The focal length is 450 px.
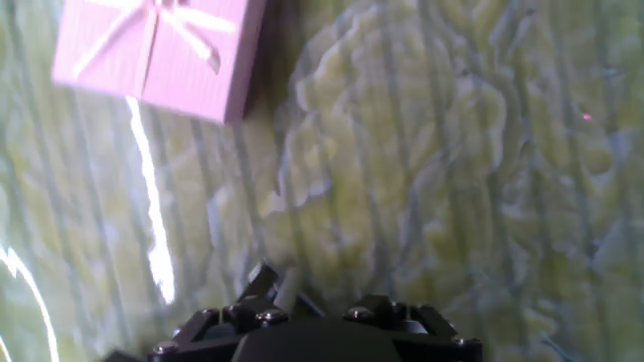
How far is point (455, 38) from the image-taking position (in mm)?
439

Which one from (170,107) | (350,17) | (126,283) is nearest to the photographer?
(170,107)

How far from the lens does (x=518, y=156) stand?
44.5cm

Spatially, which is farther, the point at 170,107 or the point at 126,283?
the point at 126,283

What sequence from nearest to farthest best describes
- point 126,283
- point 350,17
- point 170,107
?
1. point 170,107
2. point 350,17
3. point 126,283

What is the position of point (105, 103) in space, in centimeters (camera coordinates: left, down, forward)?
(22.2, -7.5, 46.1)

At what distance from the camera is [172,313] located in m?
0.475

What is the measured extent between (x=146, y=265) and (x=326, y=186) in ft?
0.670

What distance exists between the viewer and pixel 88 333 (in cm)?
48.1

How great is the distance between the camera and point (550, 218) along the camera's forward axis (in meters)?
0.447

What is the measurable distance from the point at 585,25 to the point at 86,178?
51.3 centimetres

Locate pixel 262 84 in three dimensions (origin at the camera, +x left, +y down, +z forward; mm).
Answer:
(62, -92, 452)

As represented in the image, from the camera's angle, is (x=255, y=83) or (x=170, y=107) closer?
(x=170, y=107)

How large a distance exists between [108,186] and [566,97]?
462mm

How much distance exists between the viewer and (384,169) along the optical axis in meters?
0.452

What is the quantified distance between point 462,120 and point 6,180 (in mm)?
469

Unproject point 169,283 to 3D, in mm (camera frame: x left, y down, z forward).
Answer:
(161, 109, 472)

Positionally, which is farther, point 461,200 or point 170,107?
point 461,200

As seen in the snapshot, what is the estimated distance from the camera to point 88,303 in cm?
47.8

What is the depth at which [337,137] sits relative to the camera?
452mm

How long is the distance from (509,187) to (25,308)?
0.514m

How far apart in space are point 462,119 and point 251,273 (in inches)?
10.28

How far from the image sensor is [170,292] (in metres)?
0.473
